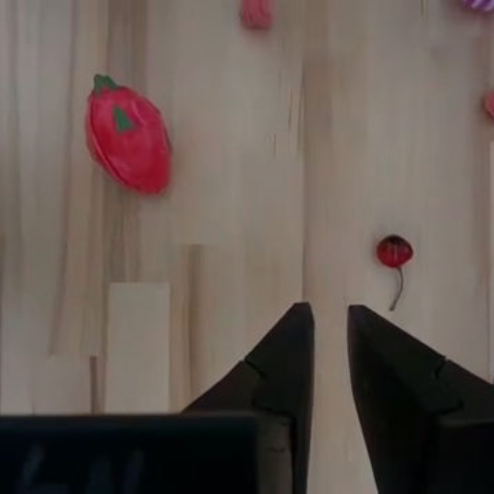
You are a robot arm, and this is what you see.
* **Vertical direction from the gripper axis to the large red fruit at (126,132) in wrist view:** up
